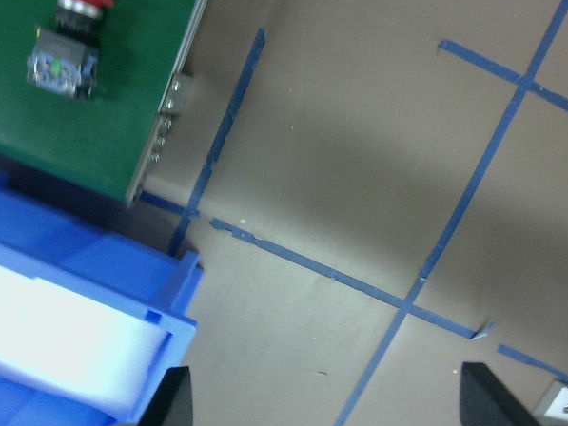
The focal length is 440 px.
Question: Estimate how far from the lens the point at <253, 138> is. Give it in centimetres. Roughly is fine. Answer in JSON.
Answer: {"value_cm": 41}

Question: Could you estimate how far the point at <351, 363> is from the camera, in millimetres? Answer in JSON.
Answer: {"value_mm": 461}

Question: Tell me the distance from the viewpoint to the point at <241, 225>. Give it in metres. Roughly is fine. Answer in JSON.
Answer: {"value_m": 0.43}

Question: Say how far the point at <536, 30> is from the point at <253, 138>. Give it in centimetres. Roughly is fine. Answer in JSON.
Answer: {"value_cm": 28}

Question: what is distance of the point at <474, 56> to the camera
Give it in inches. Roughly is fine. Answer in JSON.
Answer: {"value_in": 16}

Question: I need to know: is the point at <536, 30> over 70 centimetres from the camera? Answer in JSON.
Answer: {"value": false}

